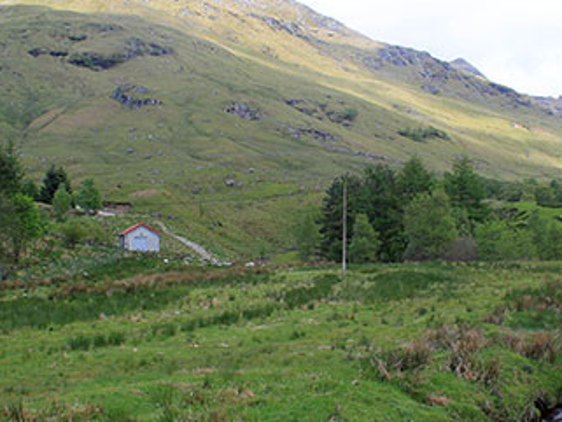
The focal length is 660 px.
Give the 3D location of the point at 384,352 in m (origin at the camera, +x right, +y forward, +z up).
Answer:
(3.48, 21.89, -4.75)

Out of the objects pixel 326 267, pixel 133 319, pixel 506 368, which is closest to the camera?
pixel 506 368

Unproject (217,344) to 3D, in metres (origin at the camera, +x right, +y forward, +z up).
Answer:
(-2.41, 26.21, -5.23)

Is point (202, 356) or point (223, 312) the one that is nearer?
point (202, 356)

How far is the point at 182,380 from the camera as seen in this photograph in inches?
715

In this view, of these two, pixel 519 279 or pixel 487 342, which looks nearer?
pixel 487 342

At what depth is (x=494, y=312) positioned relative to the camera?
3276 centimetres

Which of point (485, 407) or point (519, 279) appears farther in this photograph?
point (519, 279)

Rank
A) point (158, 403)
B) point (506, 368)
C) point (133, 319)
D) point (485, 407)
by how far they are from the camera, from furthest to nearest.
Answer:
point (133, 319) → point (506, 368) → point (485, 407) → point (158, 403)

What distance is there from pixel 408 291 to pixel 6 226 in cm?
4313

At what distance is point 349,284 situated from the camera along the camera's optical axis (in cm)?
5090

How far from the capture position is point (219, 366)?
21.2 m

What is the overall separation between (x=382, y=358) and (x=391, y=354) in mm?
320

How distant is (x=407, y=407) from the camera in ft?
55.5

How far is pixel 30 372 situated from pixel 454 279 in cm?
4035

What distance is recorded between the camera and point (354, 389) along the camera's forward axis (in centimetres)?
1753

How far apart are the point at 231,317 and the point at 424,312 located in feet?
32.8

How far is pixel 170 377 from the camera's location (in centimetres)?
1898

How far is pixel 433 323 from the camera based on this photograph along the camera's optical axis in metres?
29.9

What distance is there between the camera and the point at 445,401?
17881 mm

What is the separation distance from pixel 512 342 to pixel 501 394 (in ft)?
19.9

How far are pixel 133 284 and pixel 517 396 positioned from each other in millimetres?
34709

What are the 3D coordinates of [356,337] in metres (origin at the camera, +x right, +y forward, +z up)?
(3.10, 26.79, -5.15)
